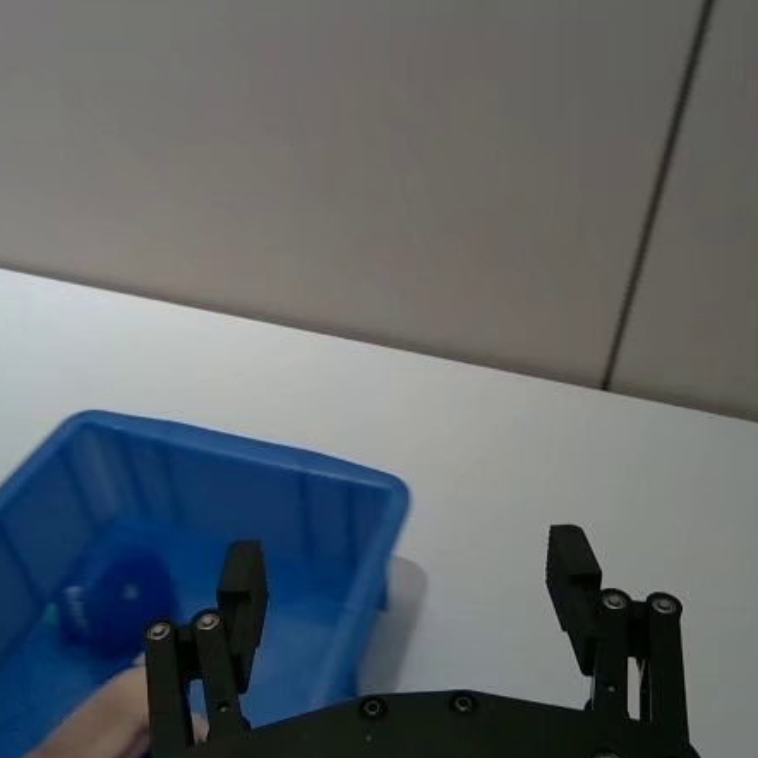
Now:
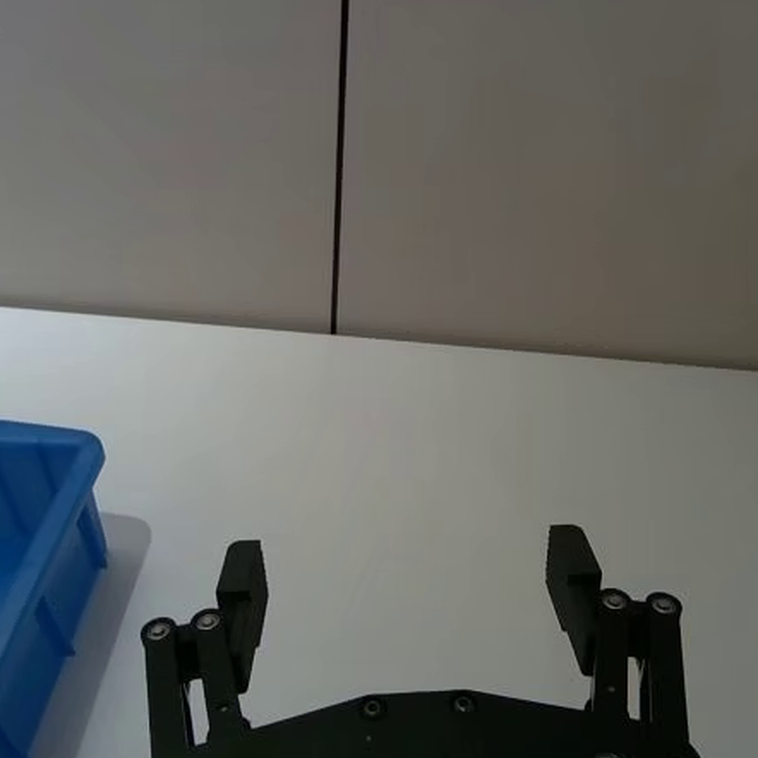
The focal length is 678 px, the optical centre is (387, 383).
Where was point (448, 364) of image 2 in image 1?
[739, 439]
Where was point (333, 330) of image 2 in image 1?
[607, 384]
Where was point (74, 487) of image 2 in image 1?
[387, 530]
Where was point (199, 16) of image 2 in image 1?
[532, 61]
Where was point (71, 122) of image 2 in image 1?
[383, 160]
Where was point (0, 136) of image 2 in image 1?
[316, 170]
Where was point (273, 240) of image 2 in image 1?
[561, 288]
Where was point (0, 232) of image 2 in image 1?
[297, 258]
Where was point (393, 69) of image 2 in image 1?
[736, 118]
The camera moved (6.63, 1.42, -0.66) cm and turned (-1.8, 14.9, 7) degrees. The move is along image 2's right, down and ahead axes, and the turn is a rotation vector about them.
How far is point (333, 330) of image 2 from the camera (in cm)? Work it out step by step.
In image 1: (607, 384)
Lens distortion: small
Without the rotation = (607, 384) rotated by (1.8, -14.9, -7) degrees = (421, 348)
Disparity in x = 421 − 333 = 88 px
Pixels from centre = 421 − 387 = 34 px
Depth = (focal length × move right − pixels from centre × move ahead) / disparity = (678 × 6.63 − 34 × (-0.66)) / 88 = (4495.14 − (-22.44)) / 88 = 4517.58 / 88 = 51.3 cm
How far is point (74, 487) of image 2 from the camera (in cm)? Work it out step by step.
In image 1: (387, 530)
Lens distortion: small
Without the rotation = (387, 530) rotated by (1.8, -14.9, -7) degrees = (225, 522)
Disparity in x = 225 − 74 = 151 px
Pixels from centre = 225 − 387 = -162 px
Depth = (focal length × move right − pixels from centre × move ahead) / disparity = (678 × 6.63 − (-162) × (-0.66)) / 151 = (4495.14 − 106.92) / 151 = 4388.22 / 151 = 29.1 cm
